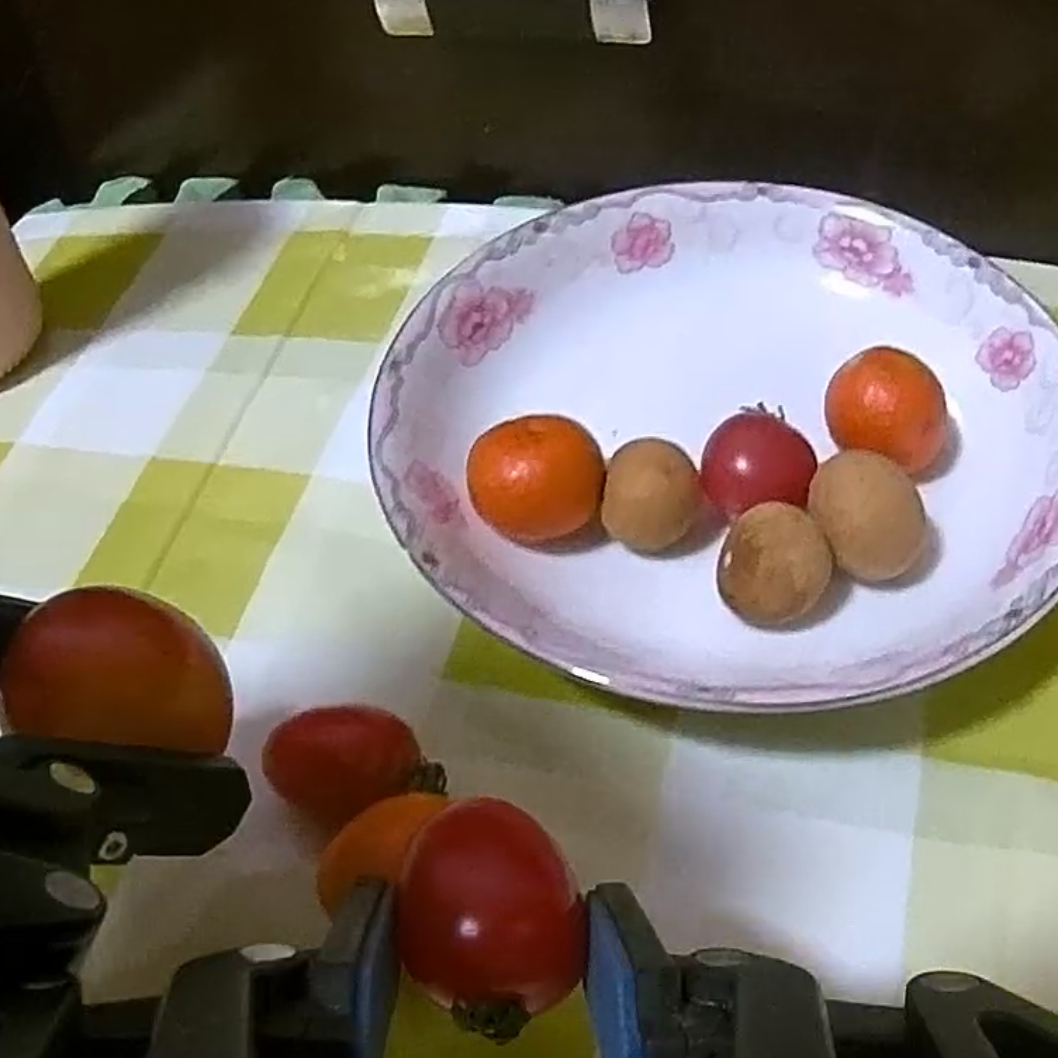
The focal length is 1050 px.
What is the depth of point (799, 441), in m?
0.236
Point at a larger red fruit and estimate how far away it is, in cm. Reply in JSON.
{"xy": [120, 667], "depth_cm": 16.6}
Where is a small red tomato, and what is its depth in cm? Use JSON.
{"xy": [753, 457], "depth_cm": 23.5}
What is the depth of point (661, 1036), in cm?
9.7
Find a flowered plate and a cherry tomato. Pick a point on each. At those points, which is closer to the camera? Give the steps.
Flowered plate: pixel (652, 311), depth ~ 29.4 cm
Cherry tomato: pixel (487, 895), depth ~ 13.3 cm
Comparison: 13.3 < 29.4
Closer: cherry tomato
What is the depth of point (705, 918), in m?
0.207
